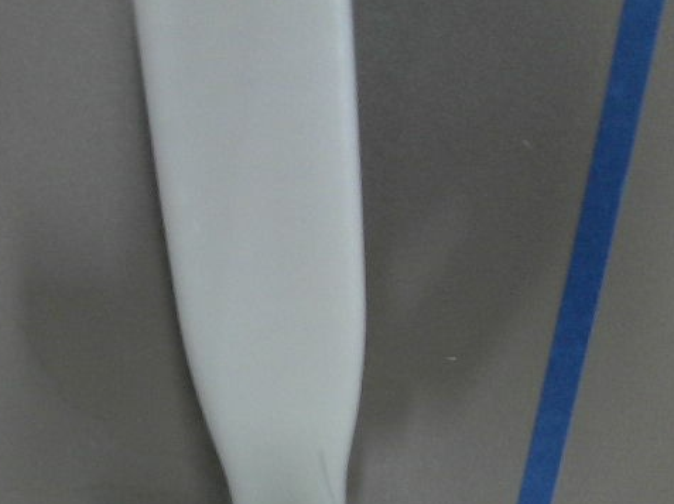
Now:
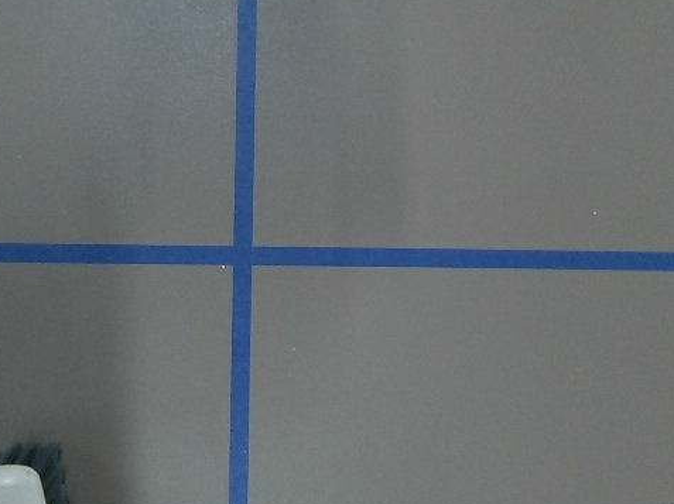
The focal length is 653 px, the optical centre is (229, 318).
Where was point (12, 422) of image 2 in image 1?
out of view
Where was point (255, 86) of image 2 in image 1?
out of view
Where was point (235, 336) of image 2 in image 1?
out of view
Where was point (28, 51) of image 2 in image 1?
out of view
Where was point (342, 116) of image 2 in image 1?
out of view
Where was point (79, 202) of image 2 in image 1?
out of view
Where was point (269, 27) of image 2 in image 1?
out of view
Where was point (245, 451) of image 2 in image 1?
out of view
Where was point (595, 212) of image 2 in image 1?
out of view
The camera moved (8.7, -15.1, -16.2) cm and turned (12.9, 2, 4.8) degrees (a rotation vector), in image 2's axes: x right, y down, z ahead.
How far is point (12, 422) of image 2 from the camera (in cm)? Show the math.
Match in image 1: out of view, so can't triangulate
Depth ≈ 33.8 cm
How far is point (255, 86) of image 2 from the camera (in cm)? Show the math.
Match in image 1: out of view, so can't triangulate
Depth ≈ 33.7 cm
